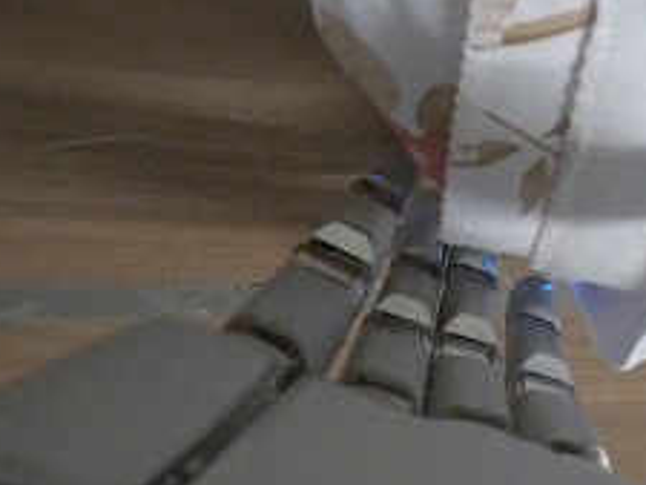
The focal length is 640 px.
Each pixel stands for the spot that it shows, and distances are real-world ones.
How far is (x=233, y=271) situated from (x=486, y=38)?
0.508 ft

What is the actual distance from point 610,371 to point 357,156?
0.18 m

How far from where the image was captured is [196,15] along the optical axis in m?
0.17

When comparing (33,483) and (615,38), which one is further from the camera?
(615,38)

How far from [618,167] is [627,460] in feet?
1.05

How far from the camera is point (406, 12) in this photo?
0.12 meters

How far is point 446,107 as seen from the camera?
0.13 meters

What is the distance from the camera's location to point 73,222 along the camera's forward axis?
22.9 cm

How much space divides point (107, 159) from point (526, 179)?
12.7cm

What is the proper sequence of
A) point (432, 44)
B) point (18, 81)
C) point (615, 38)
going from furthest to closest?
point (18, 81) → point (432, 44) → point (615, 38)

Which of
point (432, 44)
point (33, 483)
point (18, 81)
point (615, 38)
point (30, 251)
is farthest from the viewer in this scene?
point (30, 251)

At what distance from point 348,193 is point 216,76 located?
5.0 cm

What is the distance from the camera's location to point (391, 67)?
0.425ft

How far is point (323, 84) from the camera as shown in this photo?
0.19 metres

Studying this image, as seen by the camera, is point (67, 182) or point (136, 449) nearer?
point (136, 449)

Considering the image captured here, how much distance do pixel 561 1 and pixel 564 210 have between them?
1.81 inches

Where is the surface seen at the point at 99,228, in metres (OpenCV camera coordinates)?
(-0.063, -0.003, 0.230)

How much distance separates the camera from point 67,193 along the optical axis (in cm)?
22.0

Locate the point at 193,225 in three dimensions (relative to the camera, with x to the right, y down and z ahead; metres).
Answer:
(-0.037, -0.005, 0.228)

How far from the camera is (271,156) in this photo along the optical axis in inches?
8.07

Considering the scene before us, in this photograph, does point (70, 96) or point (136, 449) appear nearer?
point (136, 449)

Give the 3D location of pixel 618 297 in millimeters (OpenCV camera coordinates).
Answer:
(81, 14, 163)

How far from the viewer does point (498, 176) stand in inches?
4.96
